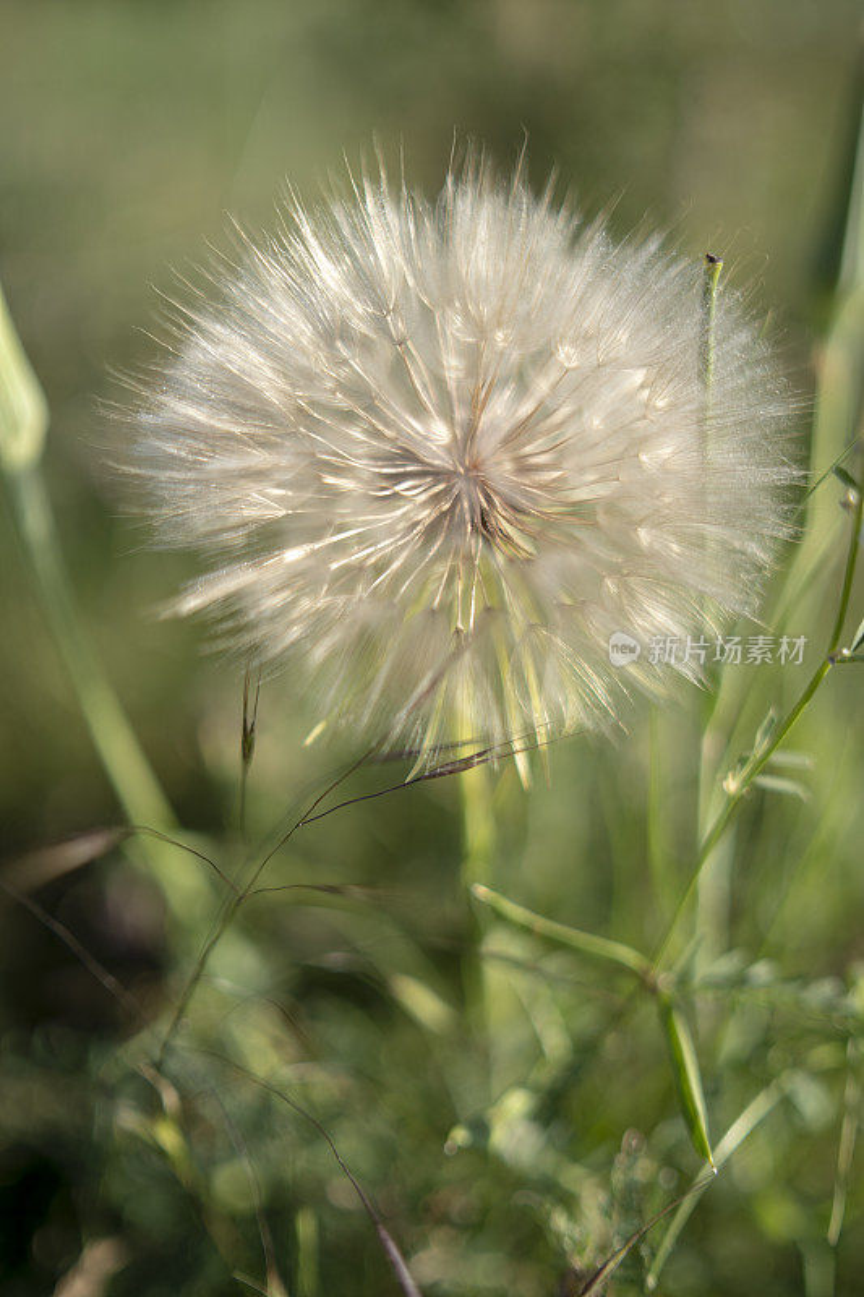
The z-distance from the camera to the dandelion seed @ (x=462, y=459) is 186 mm.
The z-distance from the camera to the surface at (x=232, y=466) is 184 mm.
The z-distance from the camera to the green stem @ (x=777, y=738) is 174 mm.
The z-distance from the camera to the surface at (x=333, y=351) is 187 mm.
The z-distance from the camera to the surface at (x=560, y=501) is 184 mm.
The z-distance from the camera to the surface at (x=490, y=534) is 184 mm.
